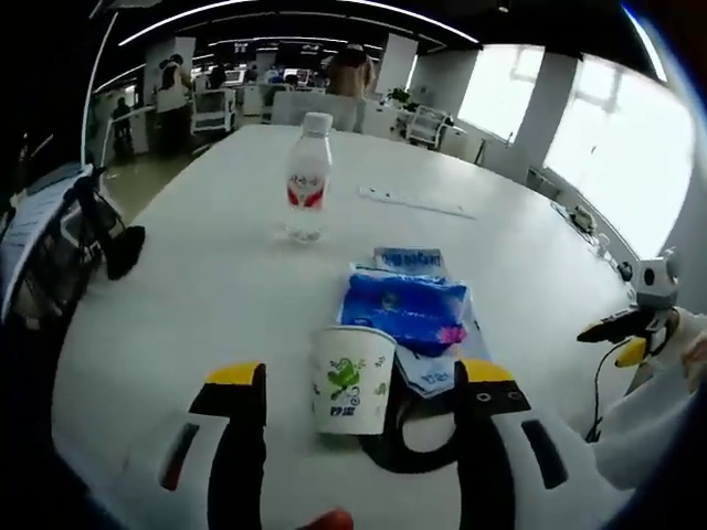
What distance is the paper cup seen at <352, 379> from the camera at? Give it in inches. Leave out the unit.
5.8
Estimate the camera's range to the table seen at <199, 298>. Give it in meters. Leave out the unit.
0.221
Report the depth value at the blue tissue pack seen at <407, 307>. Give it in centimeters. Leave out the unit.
23.6
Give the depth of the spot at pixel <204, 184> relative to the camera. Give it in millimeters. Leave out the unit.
393
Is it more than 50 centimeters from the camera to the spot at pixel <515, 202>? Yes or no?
yes
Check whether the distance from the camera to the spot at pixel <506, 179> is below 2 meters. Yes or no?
yes
